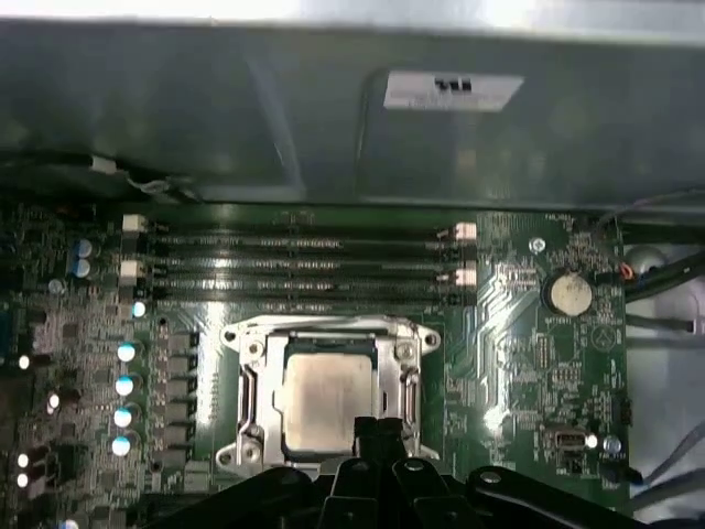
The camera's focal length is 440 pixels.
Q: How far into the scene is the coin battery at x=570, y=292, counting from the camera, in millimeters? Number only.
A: 205
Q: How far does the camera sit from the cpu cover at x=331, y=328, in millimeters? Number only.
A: 202
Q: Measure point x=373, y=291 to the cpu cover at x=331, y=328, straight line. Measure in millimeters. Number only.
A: 27
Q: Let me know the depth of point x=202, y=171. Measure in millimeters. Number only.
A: 177
